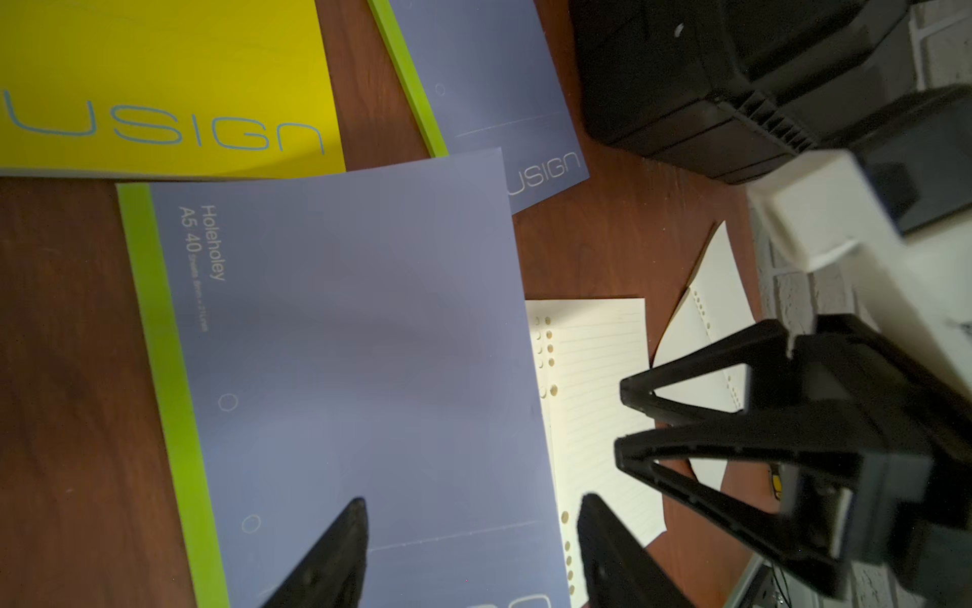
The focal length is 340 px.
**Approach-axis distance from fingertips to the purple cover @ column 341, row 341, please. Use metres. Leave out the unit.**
0.081

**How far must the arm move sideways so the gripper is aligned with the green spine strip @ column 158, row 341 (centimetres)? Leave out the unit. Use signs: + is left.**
+12.3

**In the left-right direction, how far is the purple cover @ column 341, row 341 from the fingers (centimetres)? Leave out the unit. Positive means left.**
+6.8

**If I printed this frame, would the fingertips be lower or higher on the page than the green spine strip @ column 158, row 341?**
Lower

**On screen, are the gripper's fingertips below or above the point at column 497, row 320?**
Below

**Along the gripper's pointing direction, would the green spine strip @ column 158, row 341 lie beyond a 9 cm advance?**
No

